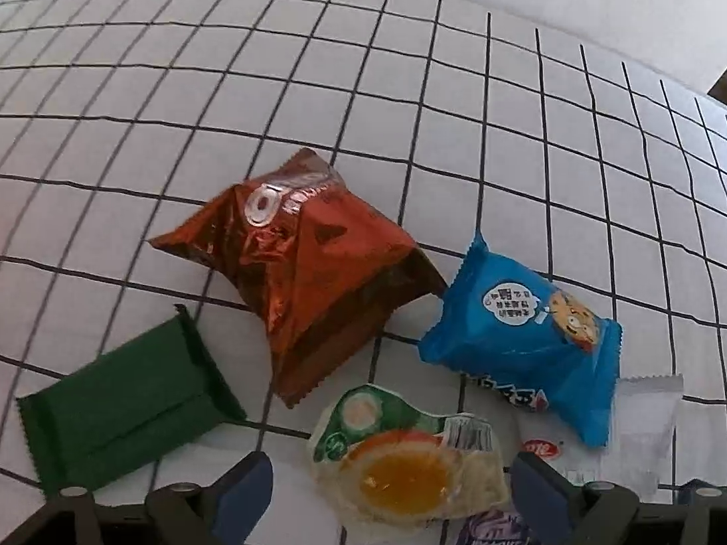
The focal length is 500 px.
Q1. If the orange-centred pastry and the blue cookie packet at column 531, row 338 are sorted by x with reverse=True, which ends up last, the orange-centred pastry or the blue cookie packet at column 531, row 338?
A1. the orange-centred pastry

Q2. If I'm looking into the lens and want the blue cookie packet at column 531, row 338 moved next to the orange-centred pastry, do I move it to my right or left?
A2. right

Q3. Viewed upside down, would the copper-brown packet at column 305, row 271 look higher in the photo than the orange-centred pastry?
A3. no

